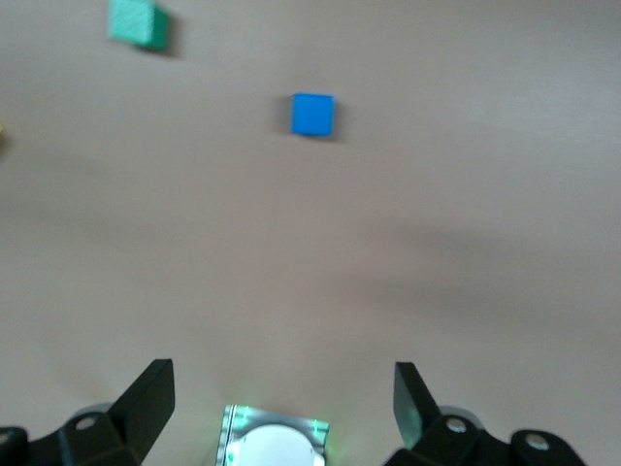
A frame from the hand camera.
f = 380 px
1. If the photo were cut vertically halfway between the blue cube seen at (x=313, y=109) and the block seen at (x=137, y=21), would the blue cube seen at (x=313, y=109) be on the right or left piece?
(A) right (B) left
(A)
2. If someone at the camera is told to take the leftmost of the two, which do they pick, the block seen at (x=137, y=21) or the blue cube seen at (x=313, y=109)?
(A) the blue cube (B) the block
(B)
